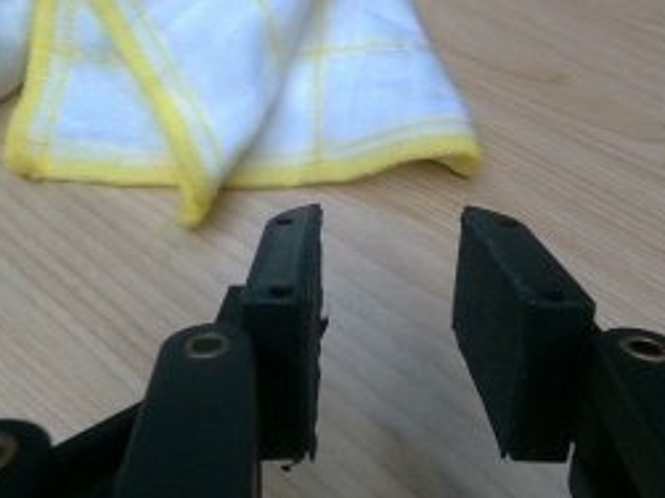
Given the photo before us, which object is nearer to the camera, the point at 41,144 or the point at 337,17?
the point at 41,144

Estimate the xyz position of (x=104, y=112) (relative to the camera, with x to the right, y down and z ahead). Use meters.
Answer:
(-0.072, -0.043, 0.179)

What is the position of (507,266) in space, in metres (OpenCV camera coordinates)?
(0.025, 0.002, 0.082)

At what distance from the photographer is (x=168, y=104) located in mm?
175

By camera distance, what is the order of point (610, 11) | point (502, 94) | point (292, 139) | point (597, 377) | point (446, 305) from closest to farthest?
point (597, 377), point (446, 305), point (292, 139), point (502, 94), point (610, 11)

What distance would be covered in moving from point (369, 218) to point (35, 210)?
9.7cm

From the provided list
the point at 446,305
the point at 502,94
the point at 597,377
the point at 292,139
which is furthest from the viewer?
the point at 502,94

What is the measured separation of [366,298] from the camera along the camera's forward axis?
156 mm

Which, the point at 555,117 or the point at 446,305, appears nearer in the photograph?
the point at 446,305

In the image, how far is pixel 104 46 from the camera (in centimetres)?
18.3

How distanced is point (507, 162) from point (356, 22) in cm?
6.9

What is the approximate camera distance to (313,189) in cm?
17.5

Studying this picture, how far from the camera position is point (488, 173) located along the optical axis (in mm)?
181

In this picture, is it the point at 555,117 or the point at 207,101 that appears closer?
the point at 207,101

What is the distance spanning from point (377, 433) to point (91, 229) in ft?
0.320

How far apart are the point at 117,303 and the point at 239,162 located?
0.055m

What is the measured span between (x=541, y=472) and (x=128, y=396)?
0.323 feet

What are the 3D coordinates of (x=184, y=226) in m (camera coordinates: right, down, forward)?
(-0.043, -0.007, 0.166)

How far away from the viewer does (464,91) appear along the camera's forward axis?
0.201 meters

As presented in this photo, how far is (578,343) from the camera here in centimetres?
7.5

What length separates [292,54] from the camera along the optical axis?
0.605 feet

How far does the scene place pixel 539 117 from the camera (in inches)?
7.68

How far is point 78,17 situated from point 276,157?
7.9 cm
